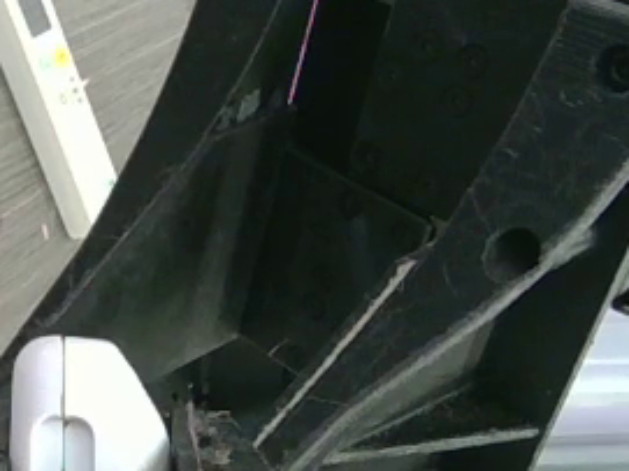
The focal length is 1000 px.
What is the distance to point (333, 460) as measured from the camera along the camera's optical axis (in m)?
0.172

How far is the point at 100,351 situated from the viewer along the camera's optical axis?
0.397ft

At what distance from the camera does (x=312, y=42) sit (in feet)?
0.694

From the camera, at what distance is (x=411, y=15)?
19.7 cm

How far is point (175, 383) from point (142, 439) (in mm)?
105

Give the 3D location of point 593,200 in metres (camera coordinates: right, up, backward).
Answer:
(0.042, 0.005, -0.166)

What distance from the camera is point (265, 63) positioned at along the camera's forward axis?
19.9cm

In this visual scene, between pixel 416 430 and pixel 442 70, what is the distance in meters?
0.067

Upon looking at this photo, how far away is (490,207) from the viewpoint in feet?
0.563

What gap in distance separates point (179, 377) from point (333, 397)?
0.214 ft

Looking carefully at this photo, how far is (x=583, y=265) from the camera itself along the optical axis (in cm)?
18.5

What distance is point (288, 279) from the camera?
223mm

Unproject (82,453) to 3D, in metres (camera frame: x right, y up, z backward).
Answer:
(-0.027, -0.025, -0.111)

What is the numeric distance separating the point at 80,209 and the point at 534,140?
14.52 inches

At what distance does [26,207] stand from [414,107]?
12.84 inches

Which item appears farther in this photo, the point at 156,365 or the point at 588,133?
the point at 156,365

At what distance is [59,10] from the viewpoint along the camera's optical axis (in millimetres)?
537

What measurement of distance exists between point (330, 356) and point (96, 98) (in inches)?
16.53

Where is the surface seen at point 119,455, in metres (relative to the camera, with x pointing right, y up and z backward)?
(-0.023, -0.025, -0.112)
